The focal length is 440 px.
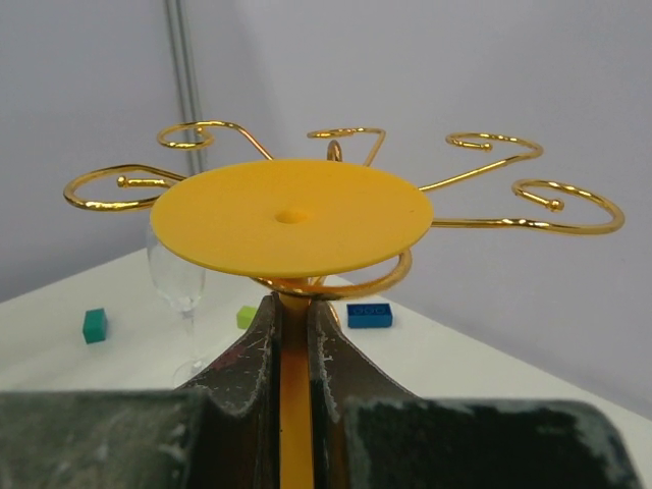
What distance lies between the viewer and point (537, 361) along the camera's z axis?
0.58 meters

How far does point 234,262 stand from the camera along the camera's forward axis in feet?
0.32

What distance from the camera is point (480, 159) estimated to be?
1.787ft

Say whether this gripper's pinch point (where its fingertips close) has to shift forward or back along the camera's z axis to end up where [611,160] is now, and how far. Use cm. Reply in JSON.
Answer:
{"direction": "forward", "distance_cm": 30.3}

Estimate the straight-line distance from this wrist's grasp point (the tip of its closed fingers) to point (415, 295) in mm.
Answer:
559

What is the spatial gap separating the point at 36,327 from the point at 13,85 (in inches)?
15.16

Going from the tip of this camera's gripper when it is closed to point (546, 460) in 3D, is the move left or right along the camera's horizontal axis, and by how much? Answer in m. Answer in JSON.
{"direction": "right", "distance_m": 0.025}

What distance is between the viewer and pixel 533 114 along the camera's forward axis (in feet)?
1.60

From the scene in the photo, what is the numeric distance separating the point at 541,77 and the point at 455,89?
3.86 inches

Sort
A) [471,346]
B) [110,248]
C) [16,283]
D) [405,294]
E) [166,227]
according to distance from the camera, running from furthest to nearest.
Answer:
[110,248]
[16,283]
[405,294]
[471,346]
[166,227]

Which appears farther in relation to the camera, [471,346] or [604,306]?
[471,346]

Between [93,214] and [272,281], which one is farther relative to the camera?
[93,214]

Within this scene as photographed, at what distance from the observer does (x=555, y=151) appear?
1.589ft

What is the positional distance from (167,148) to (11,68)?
297 millimetres

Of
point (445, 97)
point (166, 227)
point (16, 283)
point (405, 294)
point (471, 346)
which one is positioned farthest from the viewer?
point (16, 283)

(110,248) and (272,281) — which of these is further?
(110,248)

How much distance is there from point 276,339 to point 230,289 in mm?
647

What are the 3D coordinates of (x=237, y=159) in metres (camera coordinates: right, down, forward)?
(-0.177, -0.170, 0.876)

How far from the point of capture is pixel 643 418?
20.05 inches

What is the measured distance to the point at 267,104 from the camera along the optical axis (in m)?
0.77

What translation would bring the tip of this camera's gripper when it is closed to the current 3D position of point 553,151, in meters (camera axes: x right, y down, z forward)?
(0.257, -0.123, 0.338)

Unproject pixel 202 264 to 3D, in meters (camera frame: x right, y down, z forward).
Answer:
(-0.028, 0.004, 0.098)

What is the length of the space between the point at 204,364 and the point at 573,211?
48.0 cm

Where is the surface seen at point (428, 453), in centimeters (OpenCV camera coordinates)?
(0.7, 1.5, 3.2)

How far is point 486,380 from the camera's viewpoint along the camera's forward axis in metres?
0.55

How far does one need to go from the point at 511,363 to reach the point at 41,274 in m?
0.81

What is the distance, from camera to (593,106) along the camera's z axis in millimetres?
447
